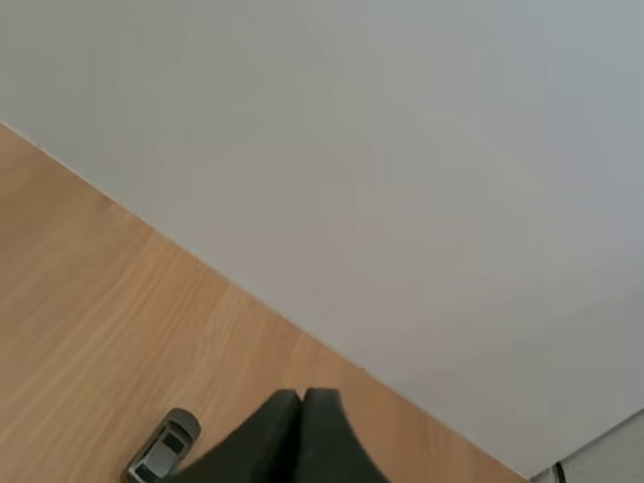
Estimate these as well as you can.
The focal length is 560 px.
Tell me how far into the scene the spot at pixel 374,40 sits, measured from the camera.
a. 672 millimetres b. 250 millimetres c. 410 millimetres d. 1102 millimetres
c.
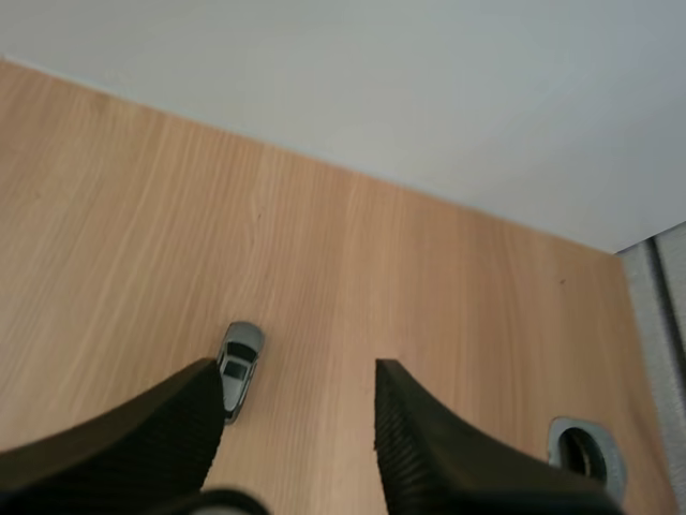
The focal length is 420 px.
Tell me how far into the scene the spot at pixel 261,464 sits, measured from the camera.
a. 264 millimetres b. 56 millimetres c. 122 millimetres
a.
